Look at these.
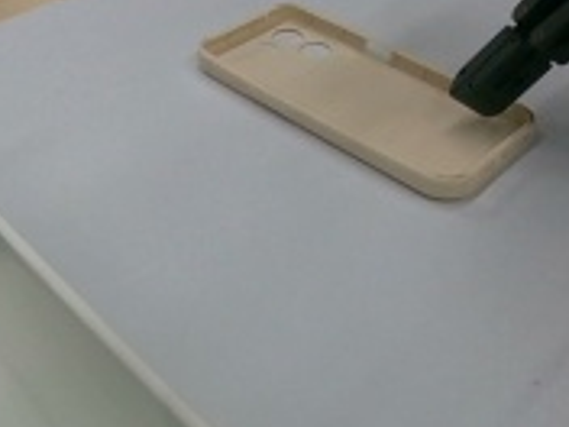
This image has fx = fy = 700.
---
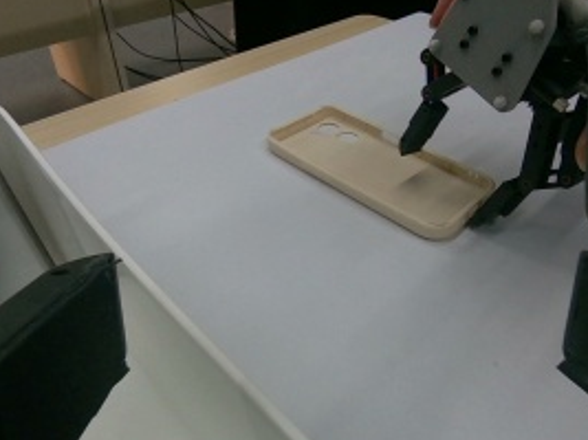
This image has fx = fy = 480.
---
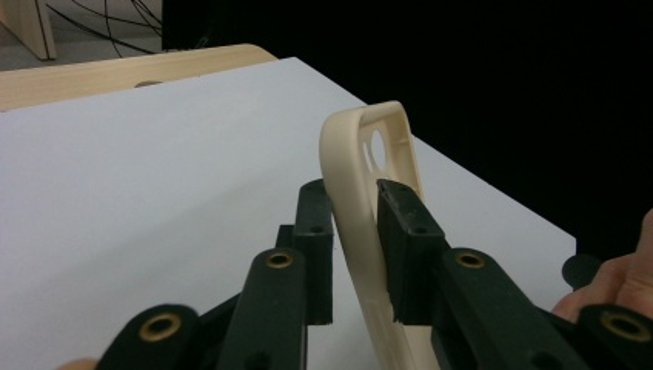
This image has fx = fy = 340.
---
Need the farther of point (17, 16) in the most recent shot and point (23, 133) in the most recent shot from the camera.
point (17, 16) in the most recent shot

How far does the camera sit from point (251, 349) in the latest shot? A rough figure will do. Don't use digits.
forty-nine millimetres

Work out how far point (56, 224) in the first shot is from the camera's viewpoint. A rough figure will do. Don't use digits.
two hundred eighty-eight millimetres

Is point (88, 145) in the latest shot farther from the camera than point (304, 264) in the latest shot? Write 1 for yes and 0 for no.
1

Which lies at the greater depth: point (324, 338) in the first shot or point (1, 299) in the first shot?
point (324, 338) in the first shot

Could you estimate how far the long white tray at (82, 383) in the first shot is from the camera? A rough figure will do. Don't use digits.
one hundred sixty millimetres

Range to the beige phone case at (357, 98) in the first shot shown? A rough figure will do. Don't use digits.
three hundred sixty-seven millimetres

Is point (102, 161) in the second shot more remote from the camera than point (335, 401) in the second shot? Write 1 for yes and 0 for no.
1

